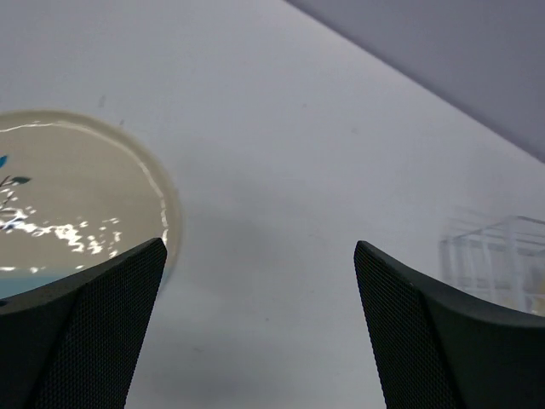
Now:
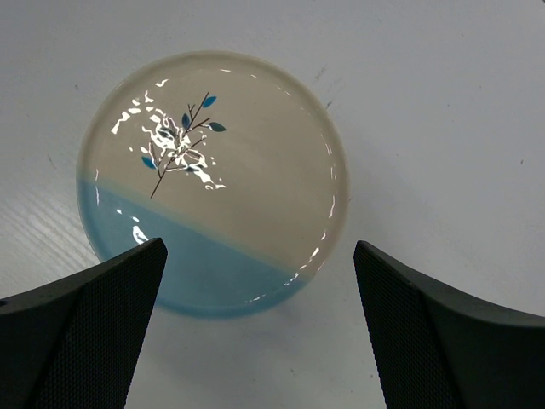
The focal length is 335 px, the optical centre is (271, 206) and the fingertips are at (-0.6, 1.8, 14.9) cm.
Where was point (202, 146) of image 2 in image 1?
[14, 202]
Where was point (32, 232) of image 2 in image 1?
out of view
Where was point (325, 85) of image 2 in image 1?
[111, 110]
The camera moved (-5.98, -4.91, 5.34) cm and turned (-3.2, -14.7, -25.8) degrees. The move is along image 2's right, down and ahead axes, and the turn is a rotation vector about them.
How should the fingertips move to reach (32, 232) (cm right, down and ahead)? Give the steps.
Same point in image 1: out of view, so can't triangulate
Depth by eye ≈ 23.4 cm
Right of the camera ≈ -16.9 cm
Down from the camera ≈ 1.8 cm
From the fingertips = (right, down, depth) - fingertips = (-16.9, 1.8, 23.4) - (-0.6, 1.8, 14.9) = (-16.3, 0.0, 8.5) cm
If I closed now, would that point be between the fingertips? no
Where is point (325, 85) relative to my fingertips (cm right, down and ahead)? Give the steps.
Same point in image 1: (111, 110)
Lens distortion: small
Without the rotation = (111, 110) rotated by (3.2, 14.7, 25.8) degrees = (259, 58)
Shift in x = 259 - 325 = -66 px
Pixels from centre = 259 - 271 = -12 px
Depth = (focal length × move right - pixels from centre × move ahead) / shift = (335 × (-5.98) - (-12) × 5.34) / (-66) = (-2003.3 - (-64.08)) / (-66) = -1939.22 / (-66) = 29.4 cm
Right of the camera = (x - centre x) × depth / focal length = (325 - 271) × 29.4 / 335 = 4.7 cm
Down from the camera = (y - centre y) × depth / focal length = (85 - 206) × 29.4 / 335 = -10.6 cm
From the fingertips = (right, down, depth) - fingertips = (4.7, -10.6, 29.4) - (-0.6, 1.8, 14.9) = (5.3, -12.4, 14.5) cm
If I closed now, would that point be between the fingertips? no
